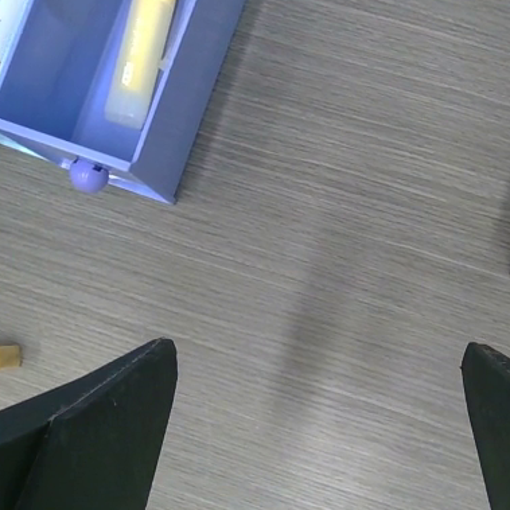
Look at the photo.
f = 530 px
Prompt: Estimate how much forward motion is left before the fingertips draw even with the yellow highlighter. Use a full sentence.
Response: Along the gripper's pointing direction, the yellow highlighter lies ahead of the fingertips by 7.5 inches.

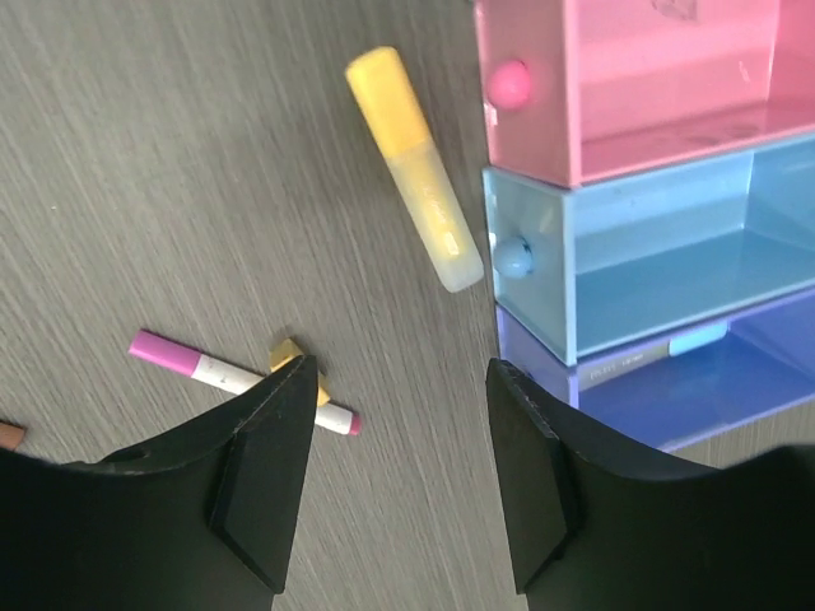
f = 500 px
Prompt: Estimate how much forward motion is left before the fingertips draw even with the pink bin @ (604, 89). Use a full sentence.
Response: Along the gripper's pointing direction, the pink bin lies ahead of the fingertips by 6.3 inches.

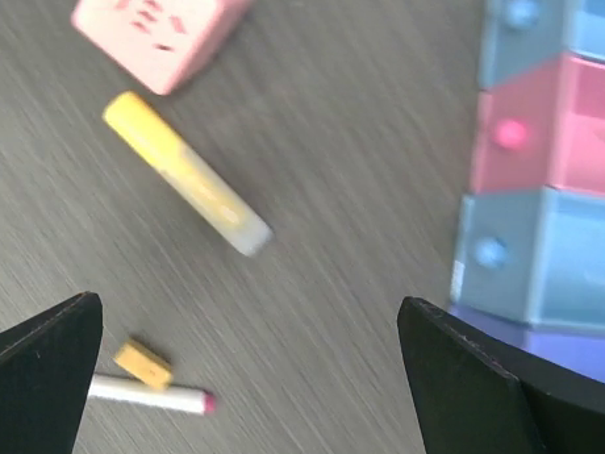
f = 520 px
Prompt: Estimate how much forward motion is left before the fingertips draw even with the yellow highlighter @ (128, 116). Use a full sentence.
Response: Along the gripper's pointing direction, the yellow highlighter lies ahead of the fingertips by 6.1 inches.

